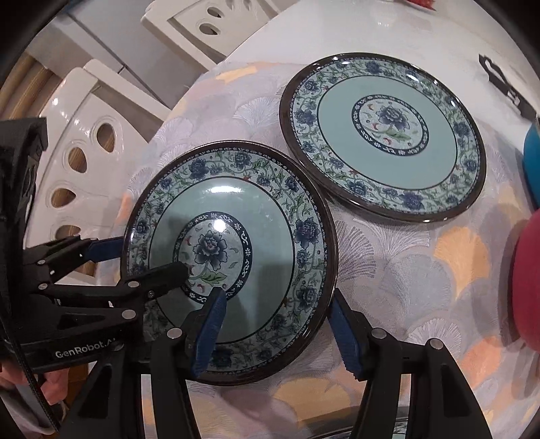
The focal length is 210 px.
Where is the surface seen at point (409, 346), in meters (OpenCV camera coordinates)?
(0.059, 0.046, 0.066)

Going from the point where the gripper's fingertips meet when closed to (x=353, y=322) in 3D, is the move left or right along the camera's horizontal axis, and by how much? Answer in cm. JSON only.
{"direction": "right", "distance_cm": 3.6}

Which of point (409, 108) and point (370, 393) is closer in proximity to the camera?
point (370, 393)

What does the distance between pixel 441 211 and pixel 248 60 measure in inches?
10.82

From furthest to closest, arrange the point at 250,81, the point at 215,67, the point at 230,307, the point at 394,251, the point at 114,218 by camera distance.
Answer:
the point at 114,218 → the point at 215,67 → the point at 250,81 → the point at 230,307 → the point at 394,251

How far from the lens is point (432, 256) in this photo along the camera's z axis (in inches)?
4.19

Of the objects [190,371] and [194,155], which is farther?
[194,155]

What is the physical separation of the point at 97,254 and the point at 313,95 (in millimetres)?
237

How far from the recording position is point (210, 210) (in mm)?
156

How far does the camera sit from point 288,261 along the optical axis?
0.433ft

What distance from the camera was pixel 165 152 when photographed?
18.4 cm

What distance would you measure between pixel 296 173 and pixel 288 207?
0.023 m

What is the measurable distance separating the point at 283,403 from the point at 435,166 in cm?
20.5

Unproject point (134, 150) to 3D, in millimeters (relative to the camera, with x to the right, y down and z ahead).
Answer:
(-230, -148, 272)

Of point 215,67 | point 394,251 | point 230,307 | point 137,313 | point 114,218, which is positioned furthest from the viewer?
point 114,218

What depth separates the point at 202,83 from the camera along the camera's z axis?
19.8 centimetres

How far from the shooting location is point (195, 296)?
0.147 m

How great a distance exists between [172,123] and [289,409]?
29.2 centimetres

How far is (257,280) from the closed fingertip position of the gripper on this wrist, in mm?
15

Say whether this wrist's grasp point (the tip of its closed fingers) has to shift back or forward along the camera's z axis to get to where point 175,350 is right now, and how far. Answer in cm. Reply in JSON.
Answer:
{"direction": "back", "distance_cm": 6.3}

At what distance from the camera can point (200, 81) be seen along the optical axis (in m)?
0.201

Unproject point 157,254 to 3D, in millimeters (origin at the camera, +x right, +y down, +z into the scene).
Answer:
(-100, 13, 163)

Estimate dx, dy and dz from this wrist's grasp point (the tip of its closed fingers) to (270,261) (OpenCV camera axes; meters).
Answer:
(-0.001, -0.022, 0.007)

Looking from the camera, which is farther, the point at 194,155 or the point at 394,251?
the point at 194,155

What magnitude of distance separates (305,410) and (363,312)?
82 mm

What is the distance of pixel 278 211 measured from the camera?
0.140 m

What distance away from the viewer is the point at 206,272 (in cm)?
14.9
